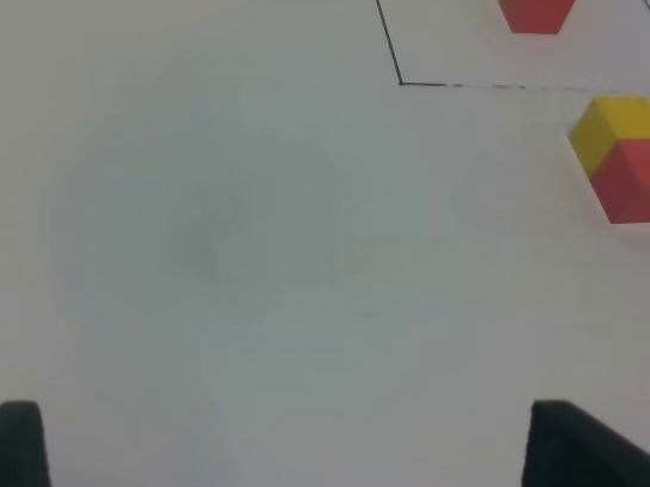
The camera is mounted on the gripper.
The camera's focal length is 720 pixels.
Should the TCP slide left or right to align with the yellow block near (611, 120)? right
tcp to the yellow block near (611, 120) along the approach axis, how far
Answer in mm. 375 mm
